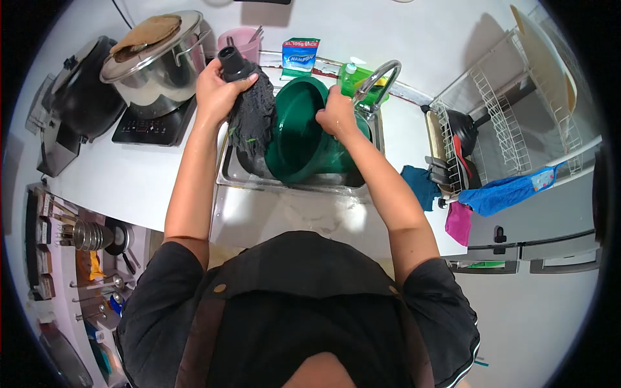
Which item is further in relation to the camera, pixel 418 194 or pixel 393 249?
pixel 418 194

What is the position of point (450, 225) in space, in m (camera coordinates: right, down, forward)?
(0.489, 0.101, 0.531)

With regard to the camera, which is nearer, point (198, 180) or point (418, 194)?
point (198, 180)

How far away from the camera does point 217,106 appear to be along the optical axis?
0.758 ft

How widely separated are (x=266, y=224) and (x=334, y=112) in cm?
29.2

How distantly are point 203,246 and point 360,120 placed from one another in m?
0.515

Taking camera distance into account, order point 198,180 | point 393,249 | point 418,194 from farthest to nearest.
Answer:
1. point 418,194
2. point 393,249
3. point 198,180

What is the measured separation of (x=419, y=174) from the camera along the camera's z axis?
0.541 metres

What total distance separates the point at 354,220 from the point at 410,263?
25.1cm

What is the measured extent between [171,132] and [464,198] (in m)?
0.794

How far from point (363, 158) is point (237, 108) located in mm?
233

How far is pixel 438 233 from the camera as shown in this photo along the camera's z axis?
1.721 ft

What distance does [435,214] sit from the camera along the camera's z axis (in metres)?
0.536

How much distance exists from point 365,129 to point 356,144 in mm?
247

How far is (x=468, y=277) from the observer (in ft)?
2.948

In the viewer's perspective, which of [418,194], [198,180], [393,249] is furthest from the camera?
[418,194]

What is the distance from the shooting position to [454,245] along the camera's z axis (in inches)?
20.69

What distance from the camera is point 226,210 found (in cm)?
45.6

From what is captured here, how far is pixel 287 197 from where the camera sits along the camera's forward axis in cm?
48.7

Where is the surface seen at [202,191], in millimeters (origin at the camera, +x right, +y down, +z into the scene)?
(-153, -6, 271)

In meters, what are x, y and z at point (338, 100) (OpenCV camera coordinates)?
(0.064, -0.181, 0.340)

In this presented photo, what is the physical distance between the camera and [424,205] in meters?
0.531
